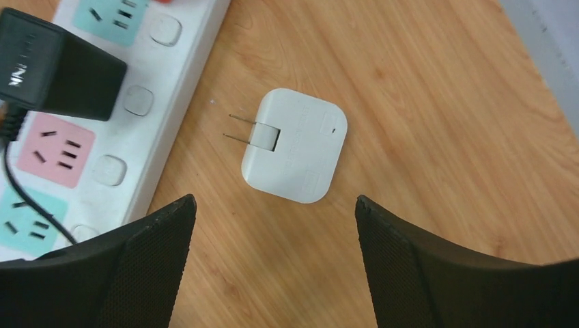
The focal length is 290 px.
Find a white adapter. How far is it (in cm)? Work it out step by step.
Position in the image: (300, 124)
Edge pixels: (271, 193), (303, 94)
Span in the image = sqrt((303 - 271)**2 + (193 - 94)**2) = 104 px
True span ~ 6.5 cm
Distance from the camera = focal length * true span / span in the image = 290 * 6.5 / 104 = 18.1 cm
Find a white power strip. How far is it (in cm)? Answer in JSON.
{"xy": [103, 199], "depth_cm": 16.2}
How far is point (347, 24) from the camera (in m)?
0.196
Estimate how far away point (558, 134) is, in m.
0.205
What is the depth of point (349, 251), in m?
0.201
